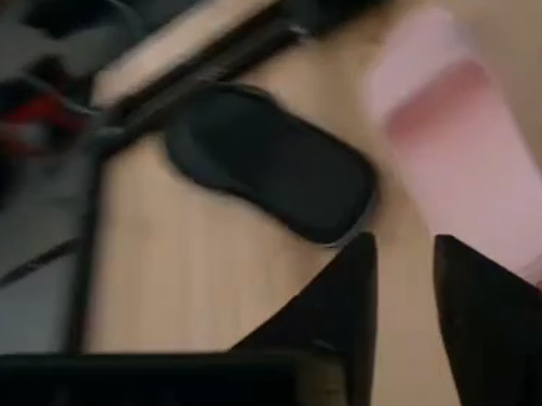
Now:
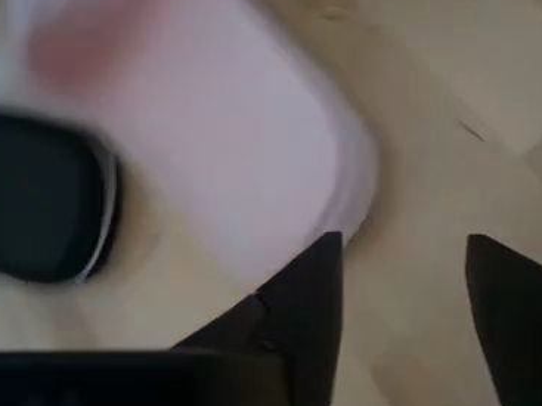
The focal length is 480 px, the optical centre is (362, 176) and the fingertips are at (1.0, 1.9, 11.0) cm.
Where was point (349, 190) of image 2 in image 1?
out of view
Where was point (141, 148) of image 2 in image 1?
[421, 187]
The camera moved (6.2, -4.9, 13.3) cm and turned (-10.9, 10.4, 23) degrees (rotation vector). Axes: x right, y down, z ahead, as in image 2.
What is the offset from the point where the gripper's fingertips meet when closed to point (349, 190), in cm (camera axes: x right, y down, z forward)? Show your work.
Match in image 1: out of view, so can't triangulate
Estimated depth ≈ 16.9 cm
Right of the camera = (x - centre x) · depth / focal length = (349 - 362) · 16.9 / 480 = -0.5 cm
Down from the camera = (y - centre y) · depth / focal length = (190 - 176) · 16.9 / 480 = 0.5 cm
Offset = (right, down, depth) - fingertips = (-0.5, 0.5, 16.9) - (1.0, 1.9, 11.0) = (-1.5, -1.4, 5.9) cm
Is that point where the fingertips would close? no
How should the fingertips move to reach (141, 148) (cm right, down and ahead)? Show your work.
Match in image 1: (421, 187)
Lens distortion: small
With the camera's turn undone = (421, 187) rotated by (10.9, -10.4, -23) degrees = (317, 90)
Parallax in x = 317 - 141 = 176 px
Pixels from centre = 317 - 362 = -45 px
Depth = (focal length · move right - pixels from centre · move ahead) / parallax = (480 · 6.2 - (-45) · 13.3) / 176 = (2976 - (-598.5)) / 176 = 3574.5 / 176 = 20.3 cm
Right of the camera = (x - centre x) · depth / focal length = (141 - 362) · 20.3 / 480 = -9.3 cm
Down from the camera = (y - centre y) · depth / focal length = (148 - 176) · 20.3 / 480 = -1.2 cm
Offset = (right, down, depth) - fingertips = (-9.3, -1.2, 20.3) - (1.0, 1.9, 11.0) = (-10.3, -3.1, 9.3) cm
Is that point where the fingertips would close? no
